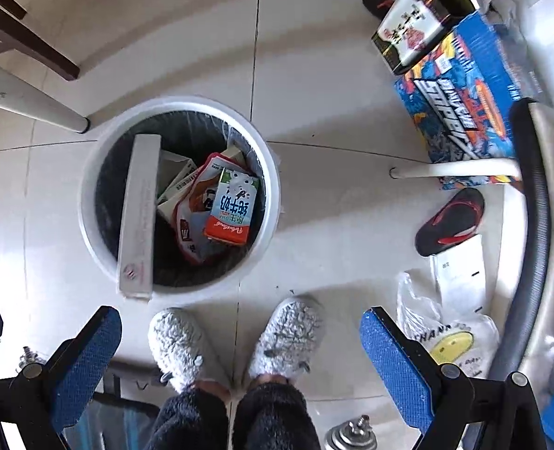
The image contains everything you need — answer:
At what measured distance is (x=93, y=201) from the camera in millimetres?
317

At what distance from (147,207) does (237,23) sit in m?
0.548

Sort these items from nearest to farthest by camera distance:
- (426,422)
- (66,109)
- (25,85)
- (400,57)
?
(426,422) → (25,85) → (66,109) → (400,57)

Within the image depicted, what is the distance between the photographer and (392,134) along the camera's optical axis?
606 millimetres

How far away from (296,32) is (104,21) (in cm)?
53.5

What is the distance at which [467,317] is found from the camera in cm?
61.5

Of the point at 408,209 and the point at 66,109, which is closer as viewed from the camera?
the point at 66,109

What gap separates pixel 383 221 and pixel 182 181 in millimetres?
438

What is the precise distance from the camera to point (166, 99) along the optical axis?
306 millimetres

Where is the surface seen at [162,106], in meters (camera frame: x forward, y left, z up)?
(0.308, 0.135, 0.145)

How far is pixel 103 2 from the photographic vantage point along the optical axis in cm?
53.9

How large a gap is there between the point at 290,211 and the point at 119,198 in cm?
34.1

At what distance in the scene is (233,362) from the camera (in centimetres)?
59.5

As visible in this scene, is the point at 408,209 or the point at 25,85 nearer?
the point at 25,85

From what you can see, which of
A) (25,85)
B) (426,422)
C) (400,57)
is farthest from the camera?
(400,57)

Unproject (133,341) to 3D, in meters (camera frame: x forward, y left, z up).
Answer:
(0.577, 0.332, -0.277)

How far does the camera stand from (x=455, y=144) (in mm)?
493

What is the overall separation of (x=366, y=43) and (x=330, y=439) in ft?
3.251

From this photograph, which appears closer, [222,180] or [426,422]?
[426,422]

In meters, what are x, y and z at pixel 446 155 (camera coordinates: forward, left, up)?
(0.542, -0.378, 0.151)

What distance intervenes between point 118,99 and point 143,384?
69.3 cm

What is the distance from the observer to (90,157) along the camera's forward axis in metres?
0.303

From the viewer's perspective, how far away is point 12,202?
542mm
